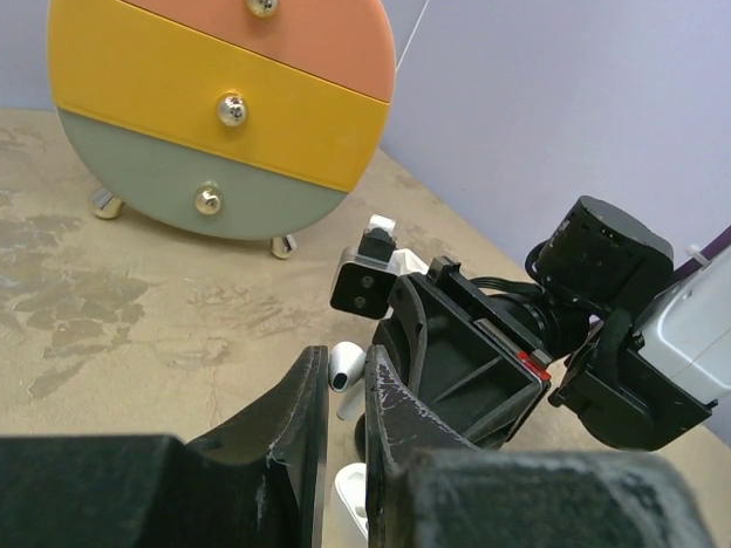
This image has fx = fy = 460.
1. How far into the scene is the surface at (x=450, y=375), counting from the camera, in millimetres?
Somewhere near 229 millimetres.
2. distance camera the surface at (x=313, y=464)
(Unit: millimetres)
The camera is 97 millimetres from the surface at (x=313, y=464).
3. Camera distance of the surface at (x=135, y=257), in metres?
0.365 metres.
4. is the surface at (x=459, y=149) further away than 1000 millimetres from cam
No.
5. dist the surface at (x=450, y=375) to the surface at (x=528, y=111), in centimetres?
It's about 53.0 centimetres.
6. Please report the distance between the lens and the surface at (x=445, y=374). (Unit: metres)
Looks like 0.228 metres.
